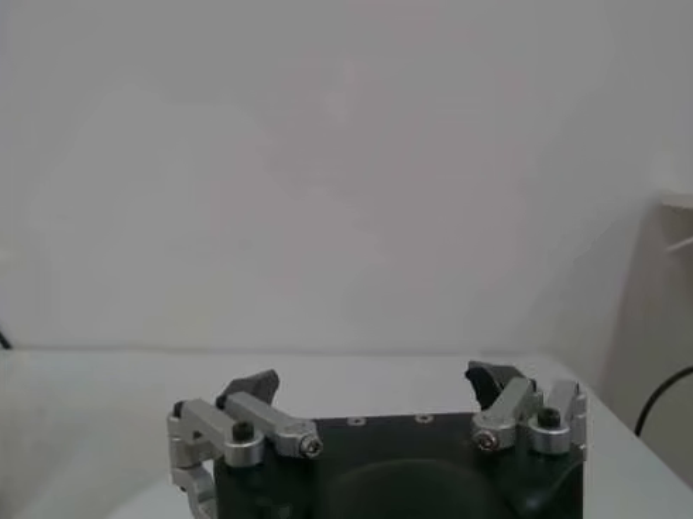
please estimate depth for the point at x=483, y=136
Measure in inches. Roughly is fine. Tell me briefly.
That's 21 inches.
What's the 3D distance the point at x=100, y=334 to the point at x=199, y=169 (inches)? Roughly is fine. Tell me briefly.
Just about 10 inches.
I need the actual distance from the point at x=513, y=339 to the point at x=315, y=52, not the on-screen one. Measure in inches. Roughly is fine. Tell me briefly.
Somewhere around 17 inches.
In this picture, how far from the camera is the point at x=100, y=334 (inches)? Roughly is fine. Tell me briefly.
24 inches.
Checking: how far is the point at x=315, y=52 from my camera right now (inches)? Roughly is fine. Tell me briefly.
Roughly 21 inches from the viewpoint.
What's the spatial distance between the point at x=78, y=263 and the point at x=290, y=148 (inches)? Roughly is fine. Tell me briefly.
12 inches
